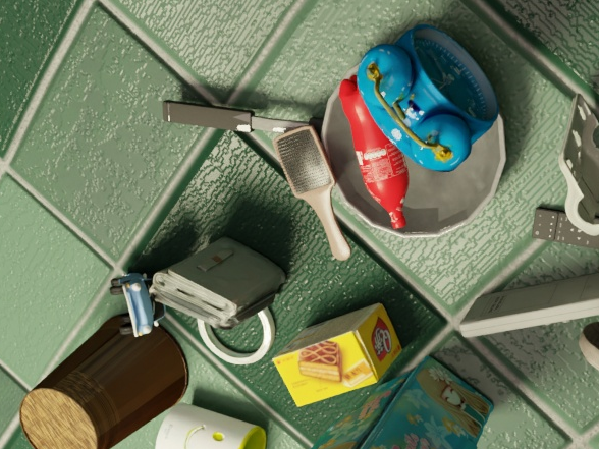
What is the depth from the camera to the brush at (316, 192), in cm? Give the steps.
Opposite edges: (291, 130), (342, 261)
Actual size parallel to the image plane ≈ 13.6 cm
Apparent size = √((342 - 291)² + (261 - 130)²) = 141 px
Focal length ≈ 930 px
Distance from the camera = focal length × actual size / apparent size = 930 × 13.6 / 141 = 89.7 cm
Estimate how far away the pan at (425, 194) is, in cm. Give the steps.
Opposite edges: (163, 116), (504, 166)
Actual size parallel to the image plane ≈ 33.3 cm
Apparent size = √((504 - 163)² + (166 - 116)²) = 345 px
Distance from the camera = focal length × actual size / apparent size = 930 × 33.3 / 345 = 89.8 cm
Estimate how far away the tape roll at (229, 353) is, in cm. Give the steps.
Opposite edges: (198, 332), (275, 332)
Actual size parallel to the image plane ≈ 8.8 cm
Apparent size = 275 - 198 = 77 px
Distance from the camera = focal length × actual size / apparent size = 930 × 8.8 / 77 = 106.3 cm
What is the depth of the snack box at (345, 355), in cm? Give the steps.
Opposite edges: (281, 378), (397, 336)
Actual size parallel to the image plane ≈ 13.0 cm
Apparent size = √((397 - 281)² + (378 - 336)²) = 123 px
Distance from the camera = focal length × actual size / apparent size = 930 × 13.0 / 123 = 98.3 cm
